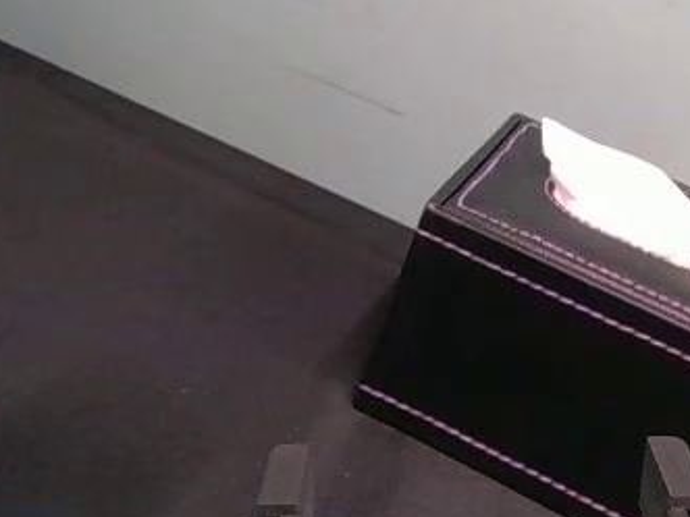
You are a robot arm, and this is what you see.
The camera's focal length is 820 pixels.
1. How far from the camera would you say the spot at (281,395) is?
Roughly 0.324 meters
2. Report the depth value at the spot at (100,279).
Roughly 0.353 meters
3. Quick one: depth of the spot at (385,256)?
Roughly 0.425 meters
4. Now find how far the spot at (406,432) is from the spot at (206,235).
Roughly 0.142 meters
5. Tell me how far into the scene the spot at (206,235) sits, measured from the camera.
Roughly 0.399 meters
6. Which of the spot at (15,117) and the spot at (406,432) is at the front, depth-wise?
The spot at (406,432)
